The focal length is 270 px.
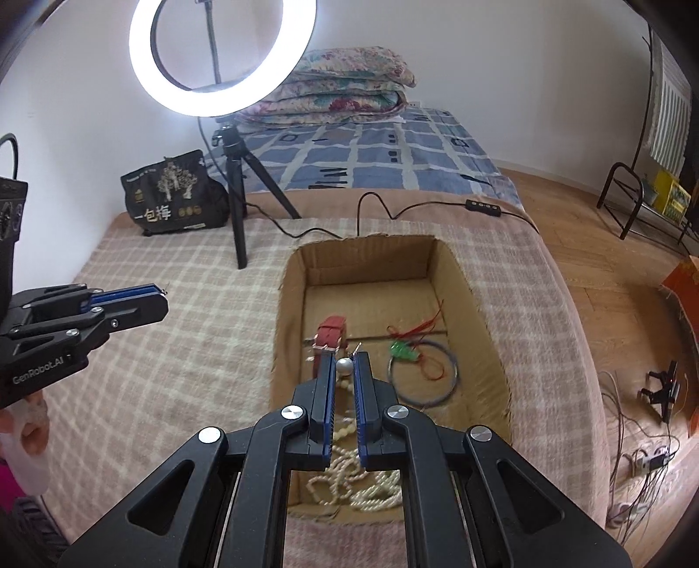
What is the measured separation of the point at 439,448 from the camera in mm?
61

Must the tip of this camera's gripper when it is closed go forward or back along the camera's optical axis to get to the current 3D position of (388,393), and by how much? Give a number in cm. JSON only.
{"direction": "back", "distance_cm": 3.7}

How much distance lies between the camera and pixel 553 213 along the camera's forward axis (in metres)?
0.999

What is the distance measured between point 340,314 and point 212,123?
1.045m

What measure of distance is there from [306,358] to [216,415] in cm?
11.1

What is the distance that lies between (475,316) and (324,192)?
370 mm

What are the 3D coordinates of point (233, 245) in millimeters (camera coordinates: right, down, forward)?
(-178, -72, 402)

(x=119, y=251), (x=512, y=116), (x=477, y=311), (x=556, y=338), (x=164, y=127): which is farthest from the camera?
(x=512, y=116)

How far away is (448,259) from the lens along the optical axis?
0.268 metres

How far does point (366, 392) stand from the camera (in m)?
0.090

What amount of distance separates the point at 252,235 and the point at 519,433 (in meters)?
0.446

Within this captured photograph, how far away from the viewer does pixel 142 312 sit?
0.127m

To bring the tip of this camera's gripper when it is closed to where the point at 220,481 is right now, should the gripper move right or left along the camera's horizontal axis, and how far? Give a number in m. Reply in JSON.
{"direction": "left", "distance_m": 0.035}

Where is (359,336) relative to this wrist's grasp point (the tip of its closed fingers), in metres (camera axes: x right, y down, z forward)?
(0.014, 0.011, 0.145)

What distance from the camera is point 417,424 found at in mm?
72

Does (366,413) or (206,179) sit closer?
(366,413)

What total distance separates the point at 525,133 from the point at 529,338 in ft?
5.055

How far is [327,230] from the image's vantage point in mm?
401

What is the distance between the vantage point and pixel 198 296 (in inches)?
13.16

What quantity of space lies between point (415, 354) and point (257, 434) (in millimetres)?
210

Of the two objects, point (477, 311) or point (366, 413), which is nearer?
point (366, 413)

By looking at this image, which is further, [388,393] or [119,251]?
[119,251]

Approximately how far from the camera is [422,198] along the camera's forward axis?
452 mm

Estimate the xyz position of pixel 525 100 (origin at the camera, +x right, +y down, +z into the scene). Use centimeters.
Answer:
(100.2, -105.1, 94.6)

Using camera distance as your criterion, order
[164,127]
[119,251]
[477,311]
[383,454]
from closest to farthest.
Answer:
[383,454], [477,311], [119,251], [164,127]

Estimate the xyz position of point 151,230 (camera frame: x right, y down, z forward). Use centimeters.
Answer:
(-40.1, -12.4, 44.5)

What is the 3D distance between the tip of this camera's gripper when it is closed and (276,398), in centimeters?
9.0
